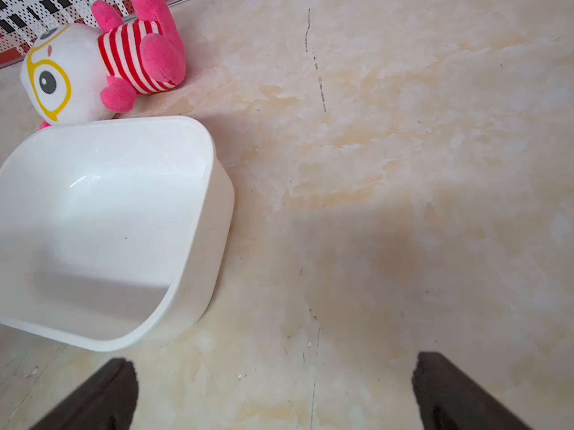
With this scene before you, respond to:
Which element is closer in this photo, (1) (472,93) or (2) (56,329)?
(2) (56,329)

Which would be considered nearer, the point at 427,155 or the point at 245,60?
the point at 427,155

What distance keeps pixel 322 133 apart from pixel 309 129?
0.49 inches

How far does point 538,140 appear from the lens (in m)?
0.226

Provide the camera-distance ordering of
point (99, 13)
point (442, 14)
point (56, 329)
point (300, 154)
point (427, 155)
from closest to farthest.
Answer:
point (56, 329)
point (427, 155)
point (300, 154)
point (442, 14)
point (99, 13)

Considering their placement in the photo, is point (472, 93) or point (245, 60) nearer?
point (472, 93)

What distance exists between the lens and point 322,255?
9.20 inches

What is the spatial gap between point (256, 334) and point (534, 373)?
166 mm

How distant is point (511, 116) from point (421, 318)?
0.524 ft

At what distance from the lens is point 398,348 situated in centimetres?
19.8

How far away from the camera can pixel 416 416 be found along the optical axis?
0.183 meters

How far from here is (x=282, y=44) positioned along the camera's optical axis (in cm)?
34.2

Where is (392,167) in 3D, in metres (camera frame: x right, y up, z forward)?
(0.084, 0.036, 0.247)

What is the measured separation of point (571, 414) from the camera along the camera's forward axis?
0.167 metres

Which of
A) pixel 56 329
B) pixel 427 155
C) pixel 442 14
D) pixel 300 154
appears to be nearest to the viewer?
pixel 56 329

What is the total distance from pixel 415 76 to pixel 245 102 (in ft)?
0.544

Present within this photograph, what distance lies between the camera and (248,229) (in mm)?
258

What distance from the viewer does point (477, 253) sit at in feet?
0.681

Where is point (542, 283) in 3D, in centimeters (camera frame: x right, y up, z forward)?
(15.3, -3.8, 19.2)

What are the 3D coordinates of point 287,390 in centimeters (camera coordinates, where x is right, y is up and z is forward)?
(-0.1, -10.9, 20.4)

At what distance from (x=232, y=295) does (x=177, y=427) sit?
0.092m

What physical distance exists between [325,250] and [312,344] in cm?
6.4

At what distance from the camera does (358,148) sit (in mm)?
261
